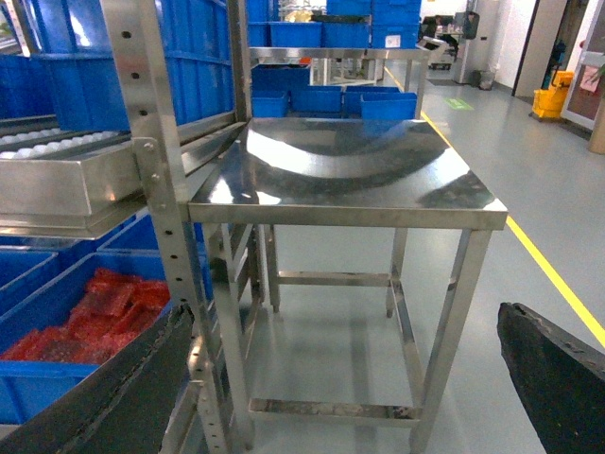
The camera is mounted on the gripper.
greater camera distance (the point at (160, 116), the table at (350, 175)): table at (350, 175)
camera depth of the point at (350, 216) (centimeters): 64.6
how much farther the point at (79, 126) is than the point at (145, 149) (centimeters): 36.3
less depth (the point at (44, 39) vs the point at (136, 146)): point at (136, 146)
depth of the point at (303, 150) (centimeters): 91.8
true distance the point at (136, 146) to the table at (350, 175) (centimeters): 40.0
